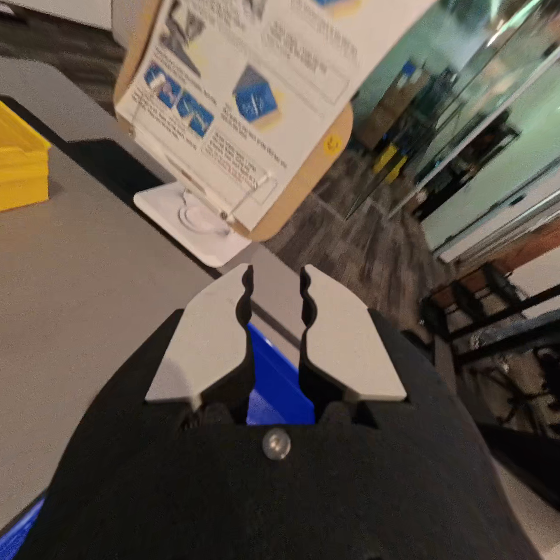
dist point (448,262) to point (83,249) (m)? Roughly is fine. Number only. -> 4.7
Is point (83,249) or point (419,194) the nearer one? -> point (83,249)
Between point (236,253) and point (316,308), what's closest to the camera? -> point (316,308)
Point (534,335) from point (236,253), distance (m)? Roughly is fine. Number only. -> 2.4
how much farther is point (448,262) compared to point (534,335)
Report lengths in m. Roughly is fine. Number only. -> 2.1
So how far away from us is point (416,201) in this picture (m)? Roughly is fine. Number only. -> 4.4
